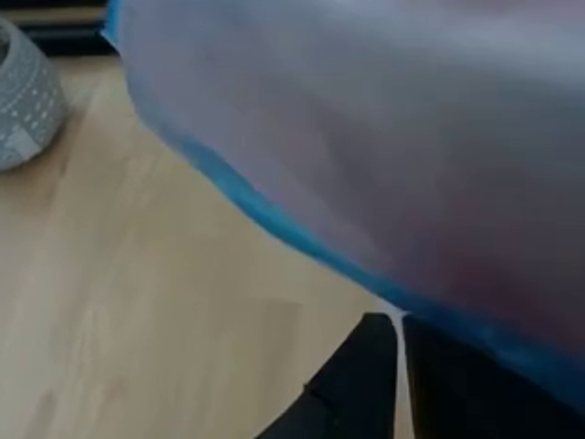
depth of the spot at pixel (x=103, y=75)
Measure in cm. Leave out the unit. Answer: 48.1
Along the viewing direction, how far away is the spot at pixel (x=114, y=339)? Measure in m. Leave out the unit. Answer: 0.360
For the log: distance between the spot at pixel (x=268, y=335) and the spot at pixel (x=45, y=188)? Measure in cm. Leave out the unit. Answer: 19.9
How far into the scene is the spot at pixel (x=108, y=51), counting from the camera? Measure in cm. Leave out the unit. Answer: 48.9
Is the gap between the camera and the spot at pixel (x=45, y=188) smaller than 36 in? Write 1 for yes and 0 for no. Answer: 1
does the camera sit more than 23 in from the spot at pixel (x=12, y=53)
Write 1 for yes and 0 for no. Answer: 0
